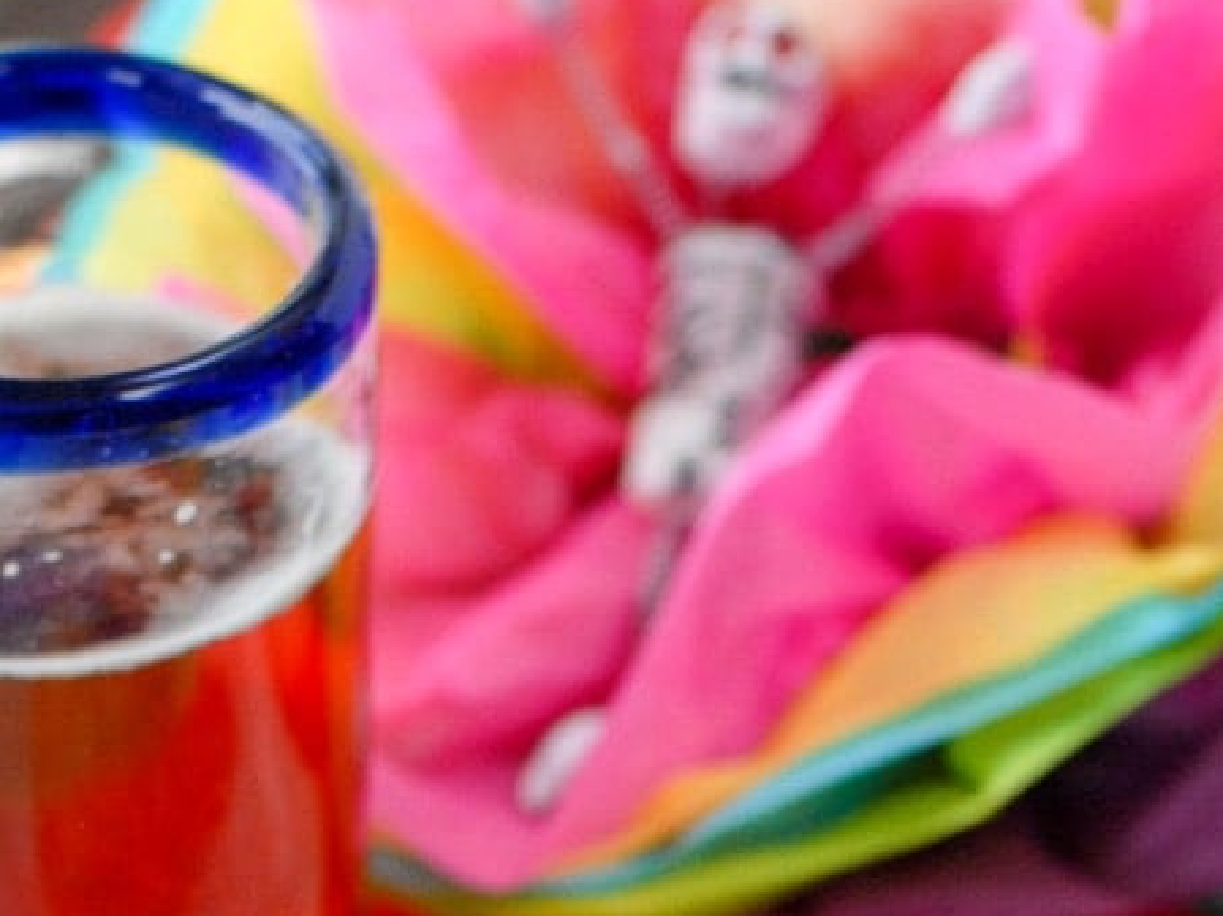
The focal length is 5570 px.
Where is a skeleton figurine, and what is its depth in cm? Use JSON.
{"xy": [716, 259], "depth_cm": 84.3}
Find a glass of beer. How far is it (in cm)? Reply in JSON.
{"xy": [61, 672], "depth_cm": 71.6}
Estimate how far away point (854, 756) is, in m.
0.812
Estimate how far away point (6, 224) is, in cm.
75.7
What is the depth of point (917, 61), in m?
0.860
